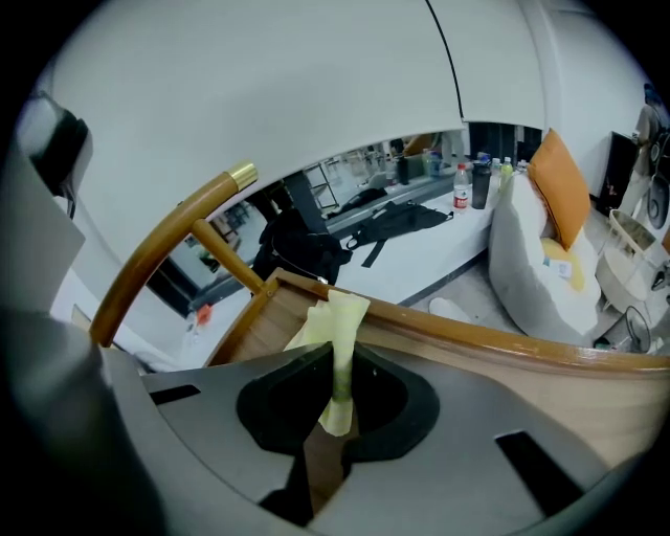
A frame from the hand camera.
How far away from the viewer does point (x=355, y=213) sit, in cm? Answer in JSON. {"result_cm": 81.2}
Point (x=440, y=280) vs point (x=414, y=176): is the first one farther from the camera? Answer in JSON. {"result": false}
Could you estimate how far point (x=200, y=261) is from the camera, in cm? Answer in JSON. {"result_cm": 99.7}
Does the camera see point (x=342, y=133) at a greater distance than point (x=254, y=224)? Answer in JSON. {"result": false}
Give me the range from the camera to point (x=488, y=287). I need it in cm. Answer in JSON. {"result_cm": 68.0}
